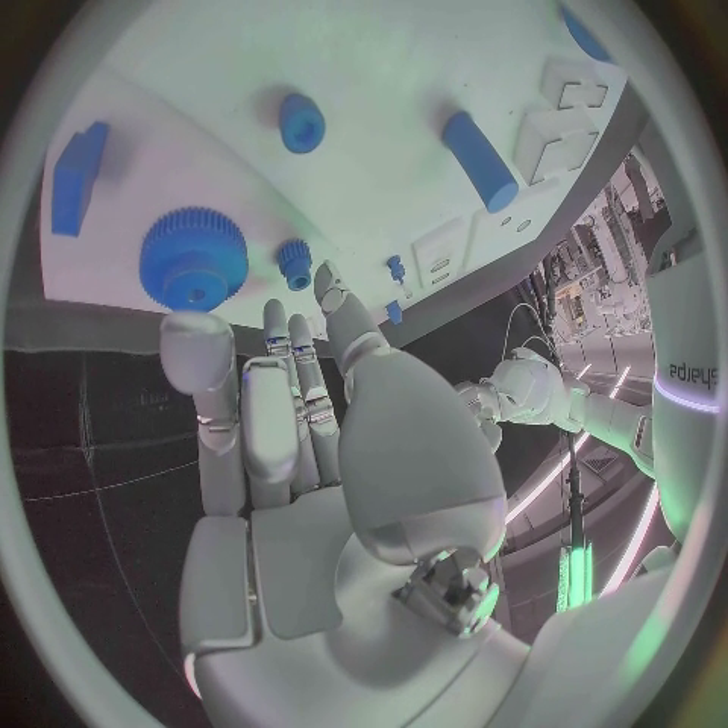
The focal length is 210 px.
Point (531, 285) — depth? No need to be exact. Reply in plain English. Roughly 63 cm from the viewpoint.
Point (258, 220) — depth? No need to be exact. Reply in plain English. Roughly 9 cm from the viewpoint.
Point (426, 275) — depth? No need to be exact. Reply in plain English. Roughly 23 cm from the viewpoint.
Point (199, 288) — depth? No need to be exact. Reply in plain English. Roughly 8 cm from the viewpoint.
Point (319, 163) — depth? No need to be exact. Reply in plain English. Roughly 7 cm from the viewpoint.
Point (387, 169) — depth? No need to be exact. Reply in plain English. Roughly 8 cm from the viewpoint.
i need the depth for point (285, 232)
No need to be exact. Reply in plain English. 11 cm, roughly.
